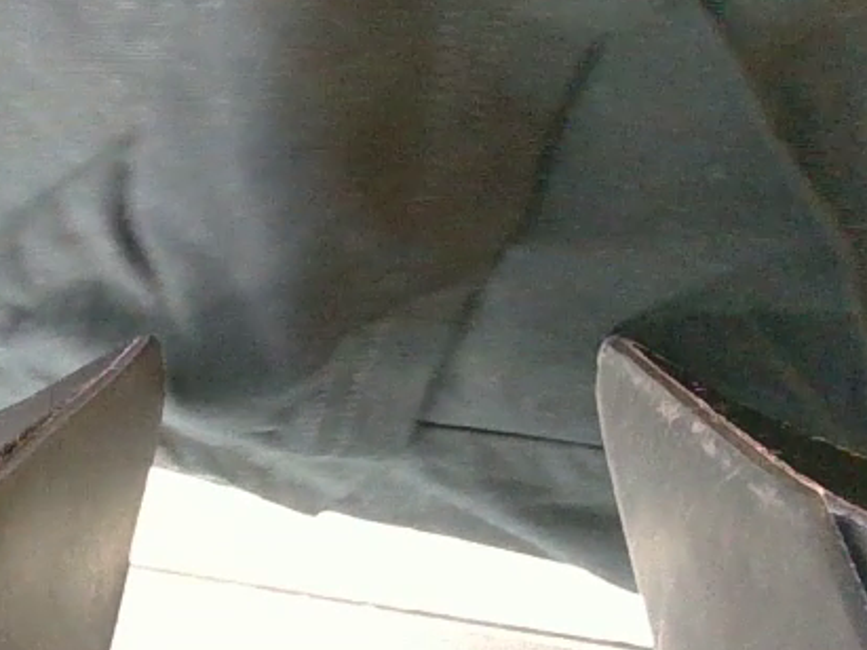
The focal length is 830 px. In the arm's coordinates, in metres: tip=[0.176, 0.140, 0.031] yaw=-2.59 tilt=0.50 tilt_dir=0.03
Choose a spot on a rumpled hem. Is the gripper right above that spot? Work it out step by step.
Rumpled hem: pixel (391, 269)
Going straight down, the gripper lands at: (418, 302)
Gap right in the image: about -0.005 m
Gap up in the image: about 0.009 m
Image right, in the arm's axes = (cos(yaw), sin(yaw)) = (cos(-2.59), sin(-2.59)) = (-0.852, -0.524)
Image up, in the arm's axes = (-sin(yaw), cos(yaw)) = (0.524, -0.852)
Move = gap right * image right + gap up * image up = -0.005 * (-0.852, -0.524) + 0.009 * (0.524, -0.852) = (0.009, -0.005) m
Target = tip + move = (0.176, 0.140) + (0.009, -0.005) = (0.185, 0.135) m
Length of the move = sqrt(0.009^2 + (-0.005)^2) = 0.010 m
Lined up (within 0.02 m)? 0.010 < 0.02, so yes
